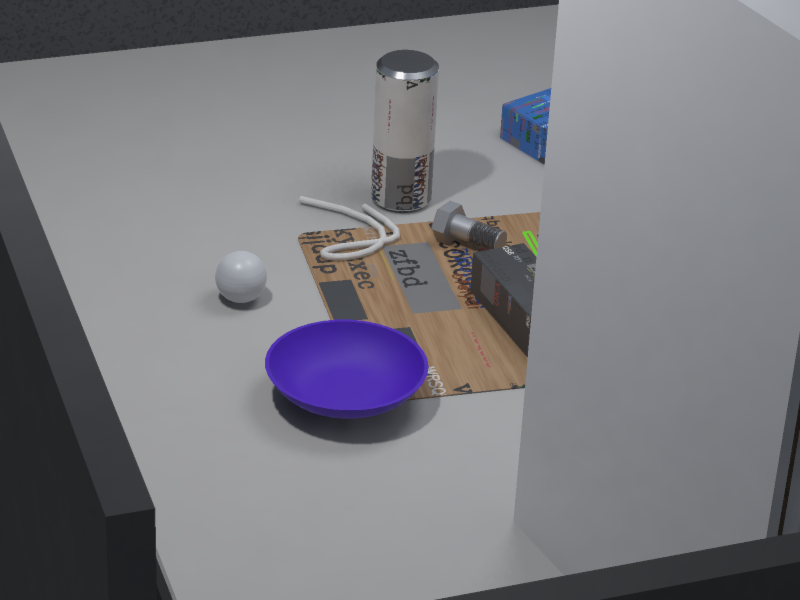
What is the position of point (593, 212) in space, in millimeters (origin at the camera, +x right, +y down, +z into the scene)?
(120, -54, 1394)

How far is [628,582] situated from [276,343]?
0.734m

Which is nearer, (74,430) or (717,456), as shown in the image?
(74,430)

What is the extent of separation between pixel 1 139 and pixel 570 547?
54.8 cm

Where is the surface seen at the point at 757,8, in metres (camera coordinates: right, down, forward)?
(0.191, -0.156, 1.204)

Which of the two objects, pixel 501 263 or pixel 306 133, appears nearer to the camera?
pixel 501 263

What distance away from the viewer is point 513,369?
174.6 centimetres

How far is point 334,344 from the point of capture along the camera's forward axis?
68.53 inches

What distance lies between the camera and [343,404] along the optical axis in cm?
168.9

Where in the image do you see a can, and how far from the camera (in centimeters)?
(404, 130), 190.1 centimeters

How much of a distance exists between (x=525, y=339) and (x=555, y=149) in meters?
0.362

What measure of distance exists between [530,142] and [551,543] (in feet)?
1.915

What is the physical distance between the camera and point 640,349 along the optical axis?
1382 millimetres

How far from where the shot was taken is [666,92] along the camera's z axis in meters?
1.293

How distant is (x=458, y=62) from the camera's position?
7.233 feet

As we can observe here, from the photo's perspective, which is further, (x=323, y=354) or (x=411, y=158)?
(x=411, y=158)

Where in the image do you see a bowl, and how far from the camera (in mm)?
(346, 368), 1730 mm

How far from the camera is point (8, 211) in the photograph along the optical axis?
1.086 meters

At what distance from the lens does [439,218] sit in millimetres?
1890
